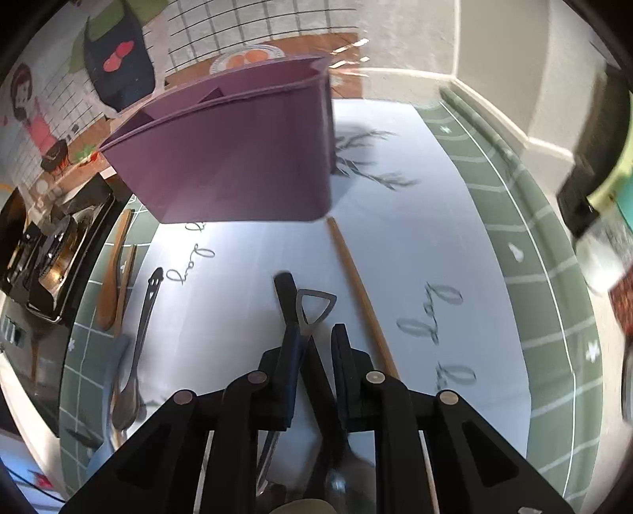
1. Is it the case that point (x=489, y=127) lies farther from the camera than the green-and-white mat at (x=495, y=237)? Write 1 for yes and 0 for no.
1
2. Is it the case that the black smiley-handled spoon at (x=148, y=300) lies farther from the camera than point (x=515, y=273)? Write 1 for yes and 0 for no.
1
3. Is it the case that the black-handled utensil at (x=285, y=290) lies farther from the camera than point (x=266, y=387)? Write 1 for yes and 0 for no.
1
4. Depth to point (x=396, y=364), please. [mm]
120
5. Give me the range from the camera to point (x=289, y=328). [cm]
11.2
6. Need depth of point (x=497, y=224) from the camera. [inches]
6.2
